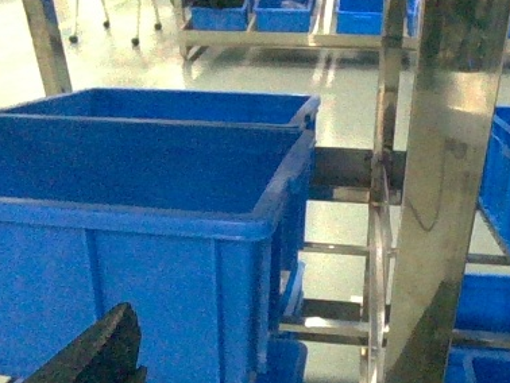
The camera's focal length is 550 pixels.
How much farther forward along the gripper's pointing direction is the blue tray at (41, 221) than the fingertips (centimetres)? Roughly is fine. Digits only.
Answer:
27
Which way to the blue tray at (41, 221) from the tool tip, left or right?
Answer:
left
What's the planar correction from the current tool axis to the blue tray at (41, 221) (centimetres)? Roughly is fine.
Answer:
22 left, 15 down
